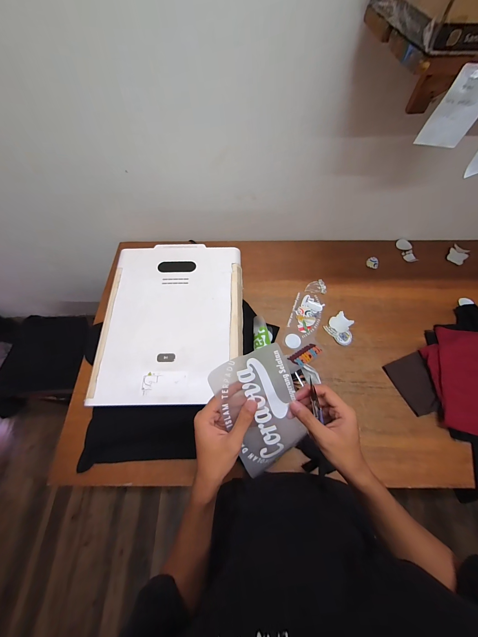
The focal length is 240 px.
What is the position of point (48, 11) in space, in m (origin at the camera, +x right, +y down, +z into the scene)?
(-0.938, -1.512, 1.185)

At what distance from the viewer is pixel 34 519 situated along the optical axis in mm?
1220

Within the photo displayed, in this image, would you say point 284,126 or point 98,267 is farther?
point 98,267

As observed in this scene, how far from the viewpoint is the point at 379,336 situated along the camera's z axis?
0.858 meters

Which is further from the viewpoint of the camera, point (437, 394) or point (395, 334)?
point (395, 334)

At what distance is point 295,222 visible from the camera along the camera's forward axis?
3.342 feet

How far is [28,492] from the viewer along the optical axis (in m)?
1.331

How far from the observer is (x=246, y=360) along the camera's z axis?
1.074 ft

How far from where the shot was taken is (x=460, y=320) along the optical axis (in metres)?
0.879

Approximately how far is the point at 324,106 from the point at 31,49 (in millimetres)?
1577

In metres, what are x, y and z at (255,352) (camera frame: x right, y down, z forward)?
(0.022, 0.047, 0.328)

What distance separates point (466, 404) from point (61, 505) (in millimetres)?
1872

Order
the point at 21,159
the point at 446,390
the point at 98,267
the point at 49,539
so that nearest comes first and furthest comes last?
the point at 446,390, the point at 49,539, the point at 21,159, the point at 98,267

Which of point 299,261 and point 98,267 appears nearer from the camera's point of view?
point 299,261

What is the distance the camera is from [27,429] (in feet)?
4.683

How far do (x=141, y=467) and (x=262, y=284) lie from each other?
0.732 meters

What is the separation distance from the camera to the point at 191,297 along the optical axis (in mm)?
731

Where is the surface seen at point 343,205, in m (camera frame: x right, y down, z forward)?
(0.404, -0.439, 0.933)

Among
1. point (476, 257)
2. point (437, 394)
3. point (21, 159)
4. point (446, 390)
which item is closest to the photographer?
point (437, 394)

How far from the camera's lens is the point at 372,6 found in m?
0.462

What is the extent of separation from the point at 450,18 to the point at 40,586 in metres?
2.165

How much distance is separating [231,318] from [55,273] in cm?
157.4

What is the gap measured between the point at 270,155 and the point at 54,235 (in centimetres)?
145.2
